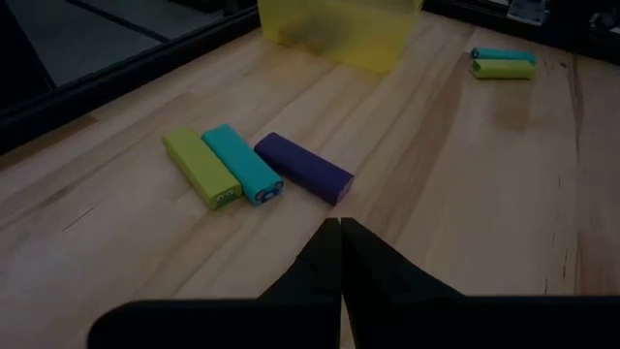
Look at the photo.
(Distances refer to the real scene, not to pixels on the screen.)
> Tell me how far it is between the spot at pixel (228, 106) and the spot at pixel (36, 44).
I'd say 238.0 cm.
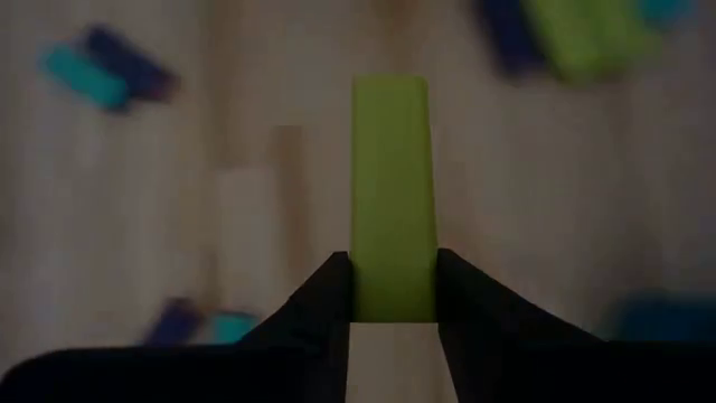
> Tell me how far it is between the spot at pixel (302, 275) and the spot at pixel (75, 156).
I'd say 20.5 cm.
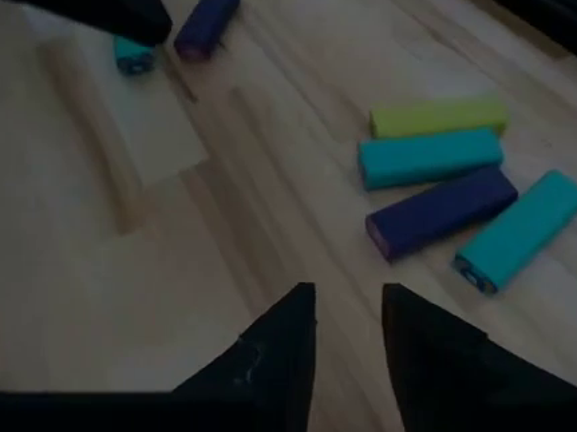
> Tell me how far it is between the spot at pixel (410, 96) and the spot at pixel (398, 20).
I'd say 8.4 cm.
